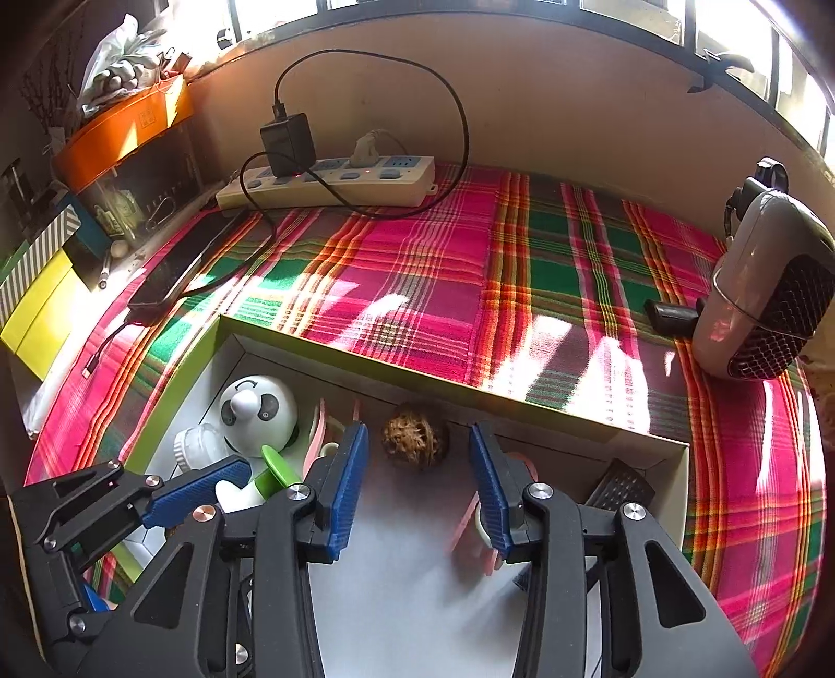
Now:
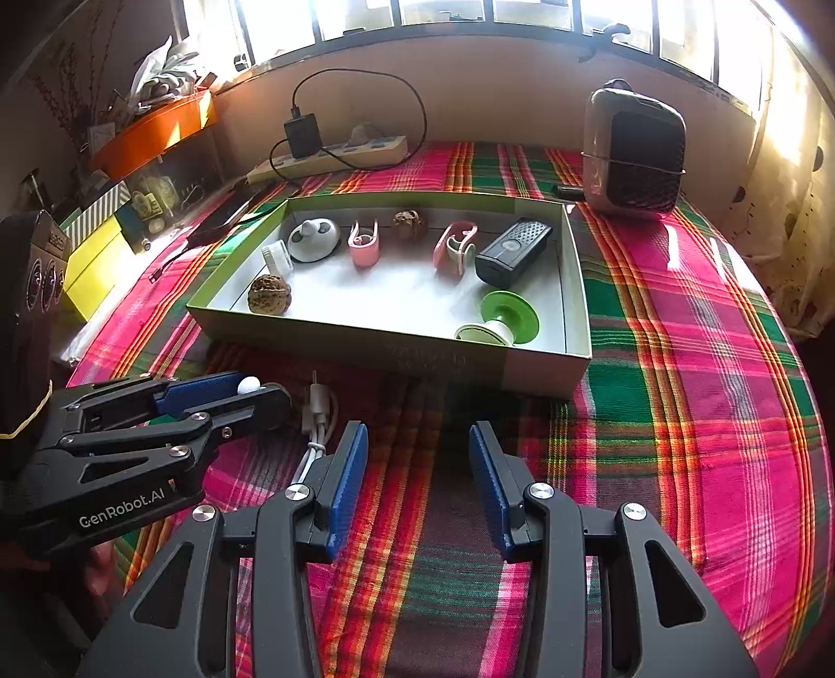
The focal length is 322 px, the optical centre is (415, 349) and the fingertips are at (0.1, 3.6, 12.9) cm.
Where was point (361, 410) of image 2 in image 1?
out of view
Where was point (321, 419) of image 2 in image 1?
out of view
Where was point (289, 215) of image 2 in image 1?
[228, 339]
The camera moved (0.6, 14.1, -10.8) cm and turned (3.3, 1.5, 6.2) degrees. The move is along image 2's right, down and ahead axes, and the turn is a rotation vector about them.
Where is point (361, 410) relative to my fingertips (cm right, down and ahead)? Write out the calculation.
Same point in image 1: out of view, so can't triangulate
Depth: about 15.8 cm
Right of the camera = (x - centre x) * depth / focal length = (361 - 415) * 15.8 / 322 = -2.6 cm
Down from the camera = (y - centre y) * depth / focal length = (410 - 349) * 15.8 / 322 = 3.0 cm
Offset = (right, down, depth) - fingertips = (-2.6, 3.0, 15.8) - (0.1, 3.6, 12.9) = (-2.7, -0.6, 2.9) cm
Between the fingers? no
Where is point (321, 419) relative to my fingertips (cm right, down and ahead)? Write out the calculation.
Same point in image 1: out of view, so can't triangulate
Depth: about 14.3 cm
Right of the camera: about -4.4 cm
Down from the camera: about 3.3 cm
Offset = (right, down, depth) - fingertips = (-4.4, 3.3, 14.3) - (0.1, 3.6, 12.9) = (-4.5, -0.3, 1.4) cm
Between the fingers? maybe
